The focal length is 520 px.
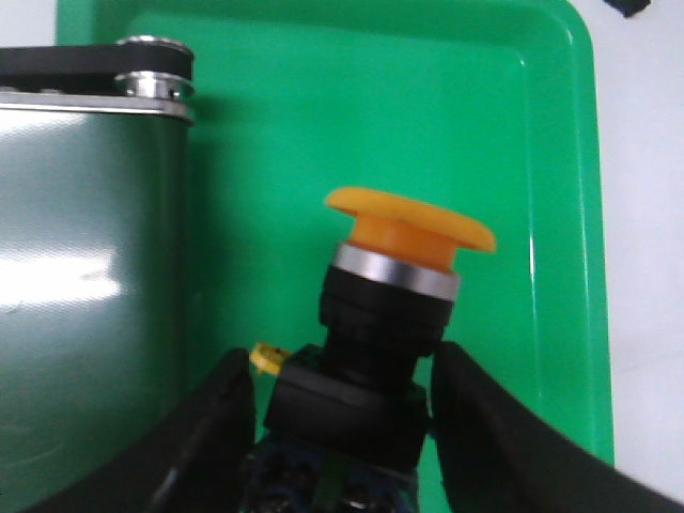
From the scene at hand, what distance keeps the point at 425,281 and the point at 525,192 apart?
0.715 ft

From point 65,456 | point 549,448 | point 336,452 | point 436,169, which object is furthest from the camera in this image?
point 436,169

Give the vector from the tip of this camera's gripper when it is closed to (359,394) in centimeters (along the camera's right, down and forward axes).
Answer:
(0.1, -0.3, -1.6)

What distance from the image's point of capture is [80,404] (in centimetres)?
17.3

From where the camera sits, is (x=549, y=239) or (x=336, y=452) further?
(x=549, y=239)

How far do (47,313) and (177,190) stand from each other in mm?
58

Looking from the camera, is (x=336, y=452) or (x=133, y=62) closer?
(x=336, y=452)

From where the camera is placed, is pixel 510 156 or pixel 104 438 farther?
pixel 510 156

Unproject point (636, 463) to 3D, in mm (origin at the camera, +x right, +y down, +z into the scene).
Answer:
(169, 124, 301)

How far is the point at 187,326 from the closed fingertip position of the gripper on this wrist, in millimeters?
96

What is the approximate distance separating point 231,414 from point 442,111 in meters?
0.234

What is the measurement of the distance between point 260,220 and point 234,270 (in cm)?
2.8

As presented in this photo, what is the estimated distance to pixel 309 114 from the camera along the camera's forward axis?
0.891 feet

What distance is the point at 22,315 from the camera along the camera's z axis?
0.169 m

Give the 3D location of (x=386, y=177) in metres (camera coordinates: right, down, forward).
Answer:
(0.026, -0.035, 0.281)

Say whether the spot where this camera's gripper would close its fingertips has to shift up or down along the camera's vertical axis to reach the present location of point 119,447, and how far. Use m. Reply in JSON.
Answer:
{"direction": "down", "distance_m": 0.035}

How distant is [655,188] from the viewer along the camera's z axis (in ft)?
1.052

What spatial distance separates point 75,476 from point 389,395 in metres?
0.130

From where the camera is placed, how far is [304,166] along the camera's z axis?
26.8cm

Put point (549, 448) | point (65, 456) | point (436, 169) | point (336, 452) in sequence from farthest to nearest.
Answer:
point (436, 169) → point (65, 456) → point (336, 452) → point (549, 448)

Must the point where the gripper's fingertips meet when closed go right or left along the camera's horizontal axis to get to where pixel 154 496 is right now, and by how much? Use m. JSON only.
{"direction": "left", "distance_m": 0.026}

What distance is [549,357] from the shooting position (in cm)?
28.7

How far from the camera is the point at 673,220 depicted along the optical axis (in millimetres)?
323

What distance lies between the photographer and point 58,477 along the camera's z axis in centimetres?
16.9

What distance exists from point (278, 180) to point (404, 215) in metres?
0.166

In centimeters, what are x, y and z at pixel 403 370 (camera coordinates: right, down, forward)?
(1.2, 2.4, 9.9)

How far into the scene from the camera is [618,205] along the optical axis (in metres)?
0.312
